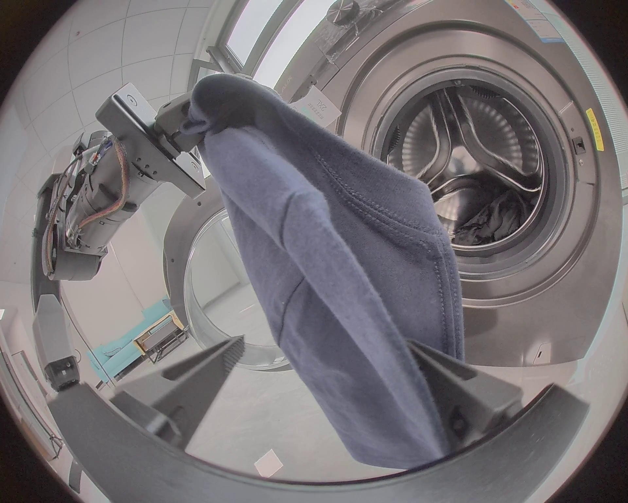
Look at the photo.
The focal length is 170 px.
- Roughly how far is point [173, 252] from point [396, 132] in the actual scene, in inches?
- 18.5 inches
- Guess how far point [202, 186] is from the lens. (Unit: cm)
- 13.6 centimetres
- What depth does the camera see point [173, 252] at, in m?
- 0.278 metres
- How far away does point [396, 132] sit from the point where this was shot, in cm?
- 23.8 centimetres
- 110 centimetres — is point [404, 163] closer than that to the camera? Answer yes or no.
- yes
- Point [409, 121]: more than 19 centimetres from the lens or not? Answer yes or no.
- yes
